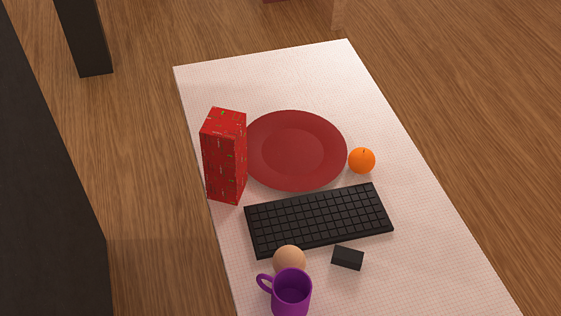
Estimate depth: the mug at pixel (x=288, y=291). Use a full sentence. From the lens, the mug at pixel (x=288, y=291) is about 0.98 m away.
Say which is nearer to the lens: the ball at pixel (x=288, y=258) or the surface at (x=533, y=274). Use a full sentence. Of the ball at pixel (x=288, y=258) and the surface at (x=533, y=274), the lower depth value goes to the ball at pixel (x=288, y=258).
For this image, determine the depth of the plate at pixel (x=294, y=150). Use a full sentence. Seen from the camera, the plate at pixel (x=294, y=150) lies at a depth of 1.22 m.
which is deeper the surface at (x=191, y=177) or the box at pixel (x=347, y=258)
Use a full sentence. Of the pair the surface at (x=191, y=177) and the box at pixel (x=347, y=258), the one farther out is the surface at (x=191, y=177).
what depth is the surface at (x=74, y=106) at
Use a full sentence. The distance between the camera and the surface at (x=74, y=106) comes out to 2.40 m.
